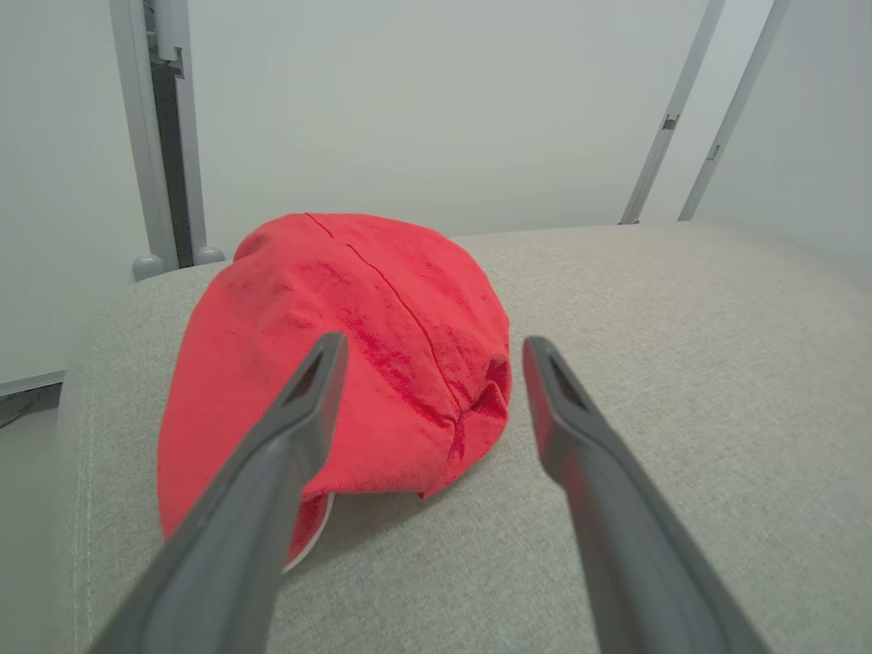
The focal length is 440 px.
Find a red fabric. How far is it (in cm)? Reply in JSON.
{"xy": [362, 275], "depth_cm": 22.1}
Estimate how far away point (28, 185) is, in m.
0.489
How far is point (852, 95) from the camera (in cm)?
78.8
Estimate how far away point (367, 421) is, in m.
0.185
